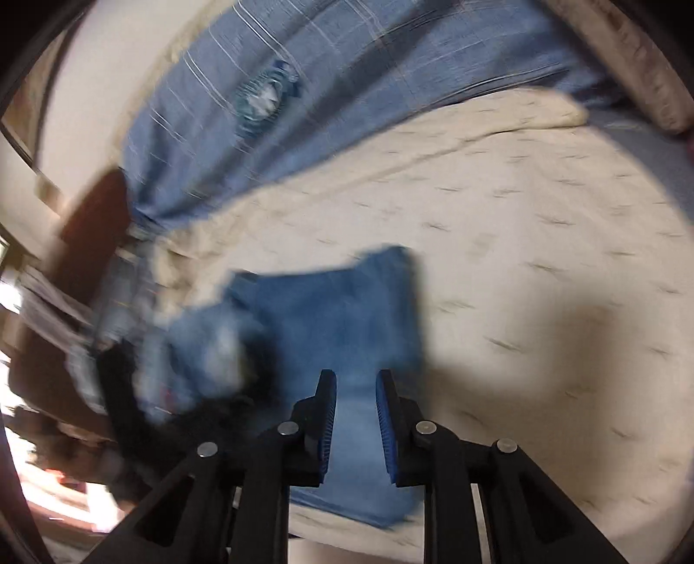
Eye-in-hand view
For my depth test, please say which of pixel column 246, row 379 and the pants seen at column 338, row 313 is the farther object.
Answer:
Probably pixel column 246, row 379.
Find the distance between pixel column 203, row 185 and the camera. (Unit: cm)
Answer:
About 46.3 centimeters from the camera.
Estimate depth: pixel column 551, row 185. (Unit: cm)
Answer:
That's 15.3 centimeters.
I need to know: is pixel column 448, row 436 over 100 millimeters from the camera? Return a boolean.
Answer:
False
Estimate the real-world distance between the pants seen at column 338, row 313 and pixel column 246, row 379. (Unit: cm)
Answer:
They're about 12.0 centimeters apart.
